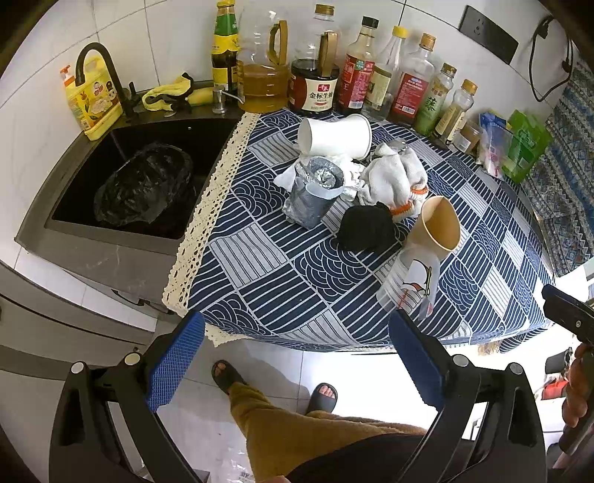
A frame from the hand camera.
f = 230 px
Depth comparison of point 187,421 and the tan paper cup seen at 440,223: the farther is point 187,421.
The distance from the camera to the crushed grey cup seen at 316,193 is 216 mm.
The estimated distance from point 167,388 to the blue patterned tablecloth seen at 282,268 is 218 mm.
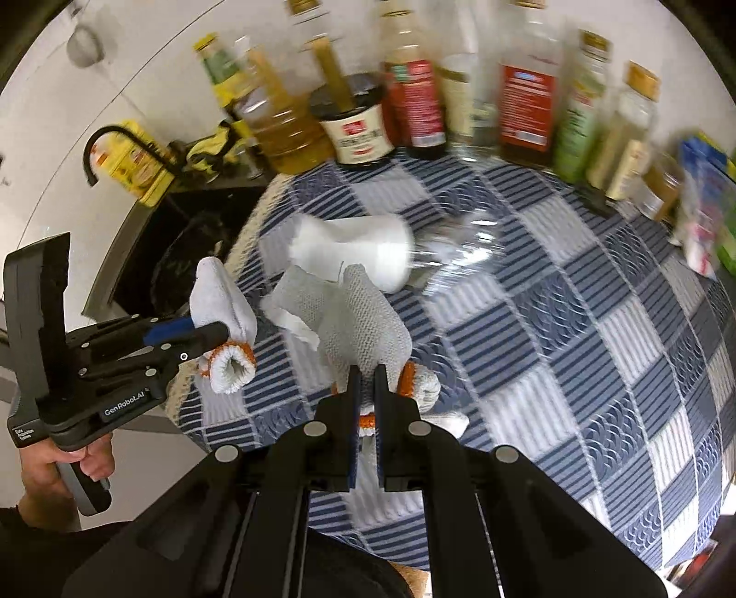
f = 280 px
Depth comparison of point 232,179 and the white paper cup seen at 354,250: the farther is point 232,179.
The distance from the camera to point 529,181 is 286 mm.
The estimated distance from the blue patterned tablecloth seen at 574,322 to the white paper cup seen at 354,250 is 220 mm.
